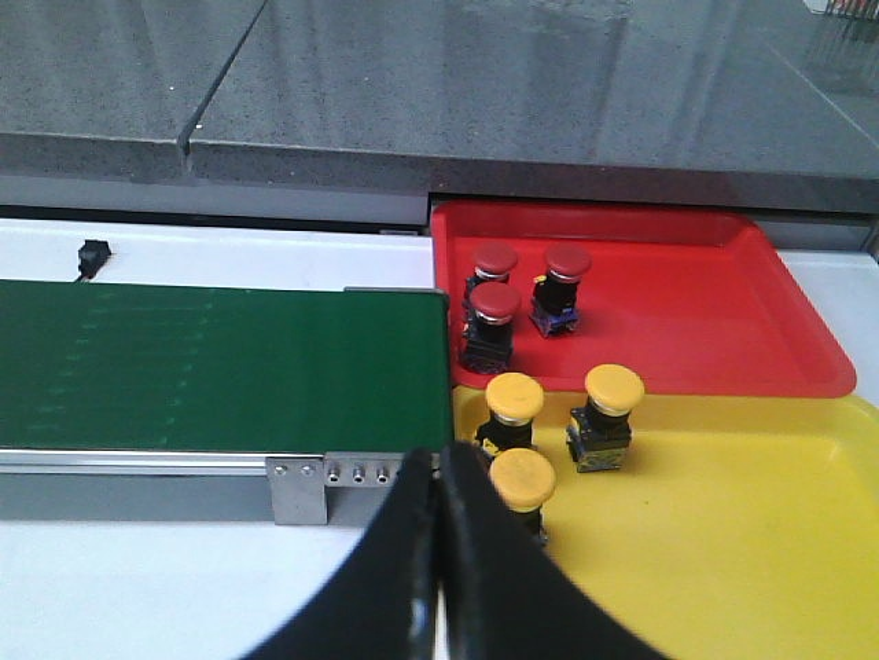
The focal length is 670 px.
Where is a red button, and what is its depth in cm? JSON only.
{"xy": [492, 299], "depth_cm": 49.6}
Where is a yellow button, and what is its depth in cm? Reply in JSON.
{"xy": [523, 475], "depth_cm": 38.3}
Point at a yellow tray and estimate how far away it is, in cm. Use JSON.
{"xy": [728, 543], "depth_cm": 44.0}
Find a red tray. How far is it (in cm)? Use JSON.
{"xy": [688, 299], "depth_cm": 62.7}
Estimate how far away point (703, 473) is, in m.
0.481
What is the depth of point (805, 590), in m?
0.418
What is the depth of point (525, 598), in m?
0.070
